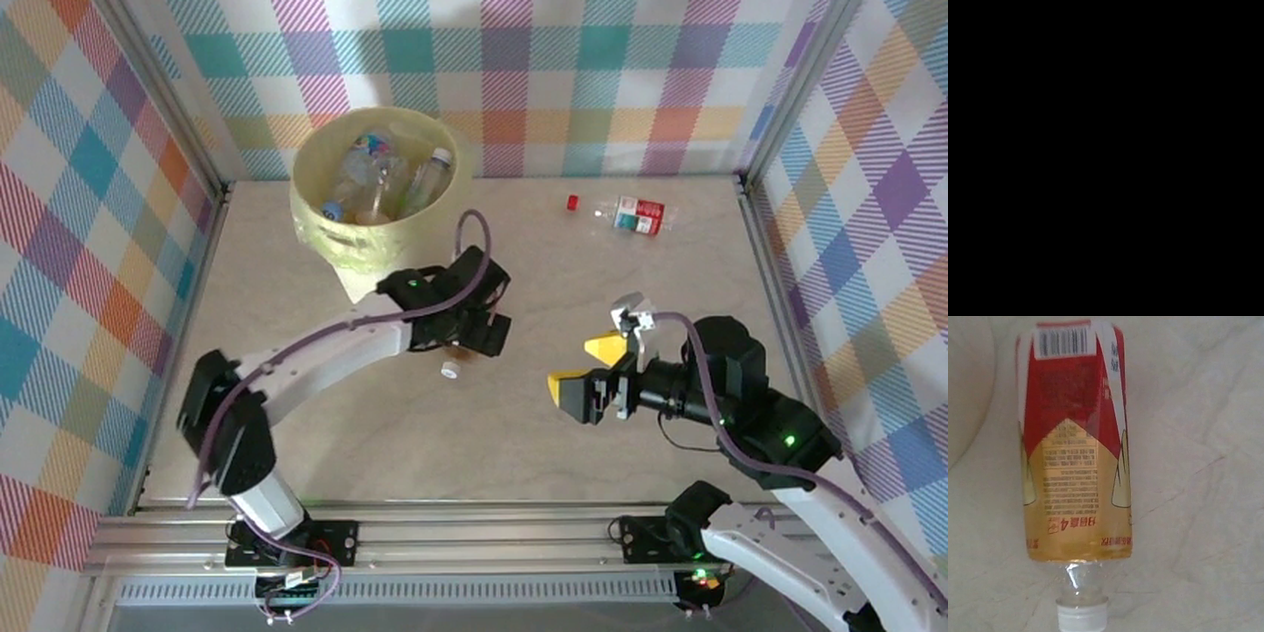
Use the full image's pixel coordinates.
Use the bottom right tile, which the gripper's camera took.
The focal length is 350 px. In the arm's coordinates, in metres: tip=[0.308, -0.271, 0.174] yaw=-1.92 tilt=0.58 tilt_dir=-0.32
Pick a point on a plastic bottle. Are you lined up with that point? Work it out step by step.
Plastic bottle: pixel (1077, 445)
Spot straight below the gripper: (1108, 565)
Gap right in the image ≈ -0.016 m
Gap up in the image ≈ 0.070 m
Image right, in the arm's axes = (cos(yaw), sin(yaw)) = (cos(-1.92), sin(-1.92)) = (-0.342, -0.940)
Image up, in the arm's axes = (-sin(yaw), cos(yaw)) = (0.940, -0.342)
Move = gap right * image right + gap up * image up = -0.016 * (-0.342, -0.940) + 0.070 * (0.940, -0.342) = (0.071, -0.009) m
New position = tip + move = (0.308, -0.271) + (0.071, -0.009) = (0.379, -0.280) m
Length of the move = sqrt(0.071^2 + (-0.009)^2) = 0.072 m
Lined up (within 0.02 m)? 0.072 >= 0.02, so no
